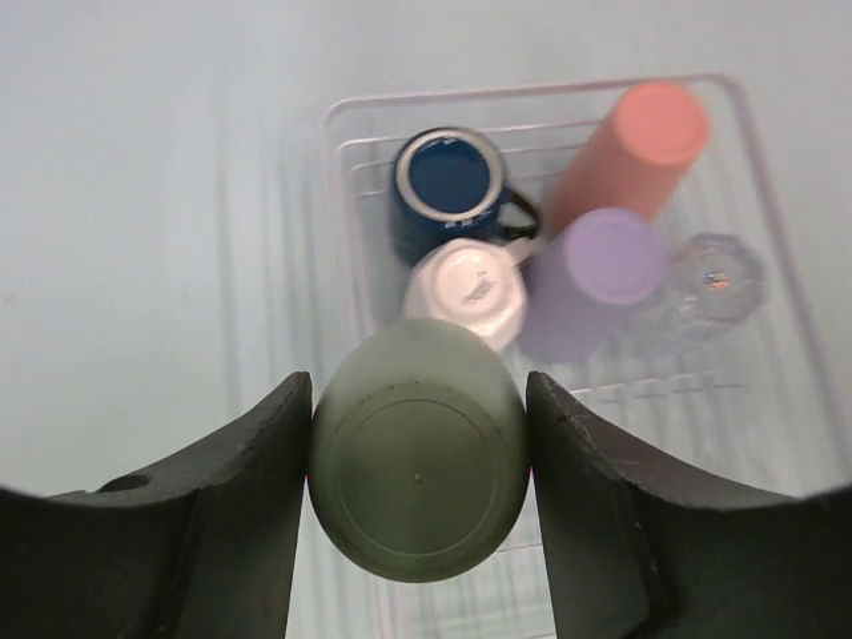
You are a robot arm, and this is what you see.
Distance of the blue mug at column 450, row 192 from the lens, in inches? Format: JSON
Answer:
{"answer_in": 14}
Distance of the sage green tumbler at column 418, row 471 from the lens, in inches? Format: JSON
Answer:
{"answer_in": 5}
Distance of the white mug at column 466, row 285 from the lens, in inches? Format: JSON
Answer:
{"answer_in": 12}
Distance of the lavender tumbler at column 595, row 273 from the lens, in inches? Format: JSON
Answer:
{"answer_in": 12}
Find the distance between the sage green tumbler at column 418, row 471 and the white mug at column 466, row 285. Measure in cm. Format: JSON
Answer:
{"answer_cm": 20}
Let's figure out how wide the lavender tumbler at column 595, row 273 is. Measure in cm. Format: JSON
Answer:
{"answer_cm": 7}
